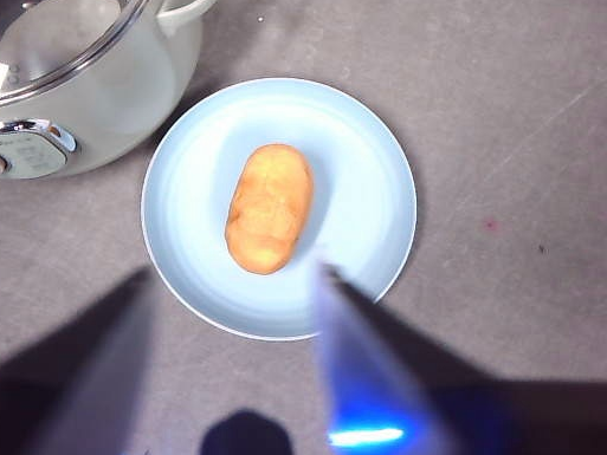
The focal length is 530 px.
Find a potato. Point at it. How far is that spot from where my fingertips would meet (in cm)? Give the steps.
Where the fingertips would meet: at (237, 274), depth ≈ 13.4 cm
Potato: at (271, 200), depth ≈ 35.7 cm
Ahead = object depth - fingertip depth = 35.7 - 13.4 = 22.3 cm
Right of the fingertips ≈ 2.3 cm
Down from the fingertips ≈ -0.7 cm
Straight-line distance = √(ahead² + right² + down²) = √(22.3² + 2.3² + (-0.7)²) = 22.4 cm
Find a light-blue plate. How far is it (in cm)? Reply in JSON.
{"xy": [361, 221], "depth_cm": 40.1}
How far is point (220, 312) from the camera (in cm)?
37.8
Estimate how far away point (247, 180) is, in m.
0.366
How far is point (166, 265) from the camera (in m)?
0.390
